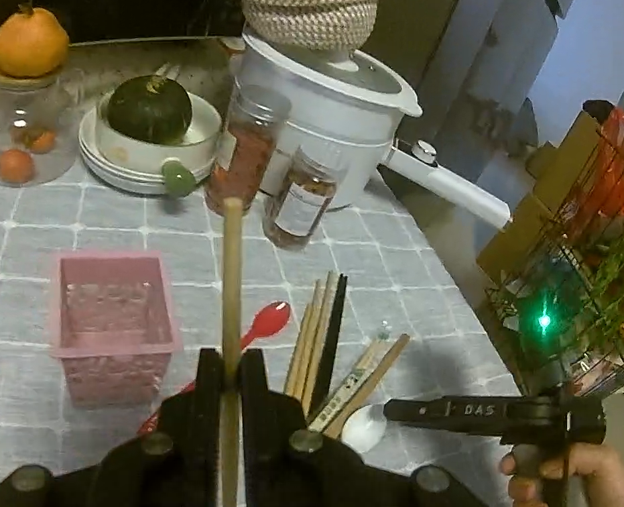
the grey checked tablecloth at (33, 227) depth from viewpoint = 33.8 centimetres
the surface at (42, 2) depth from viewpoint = 33.0 centimetres
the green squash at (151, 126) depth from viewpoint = 39.9 centimetres
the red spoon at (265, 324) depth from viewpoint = 37.2 centimetres
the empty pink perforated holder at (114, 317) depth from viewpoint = 28.4 centimetres
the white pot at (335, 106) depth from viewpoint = 41.7 centimetres
